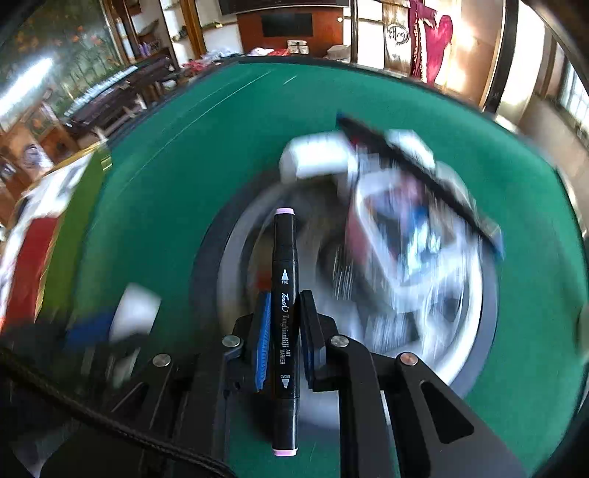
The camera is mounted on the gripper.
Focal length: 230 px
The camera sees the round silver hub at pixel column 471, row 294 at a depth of 4.8 inches.
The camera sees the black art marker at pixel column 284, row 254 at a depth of 4.9 inches.
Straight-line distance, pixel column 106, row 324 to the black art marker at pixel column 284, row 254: 4.6 inches.
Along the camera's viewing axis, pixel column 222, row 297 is 5.7 inches out.
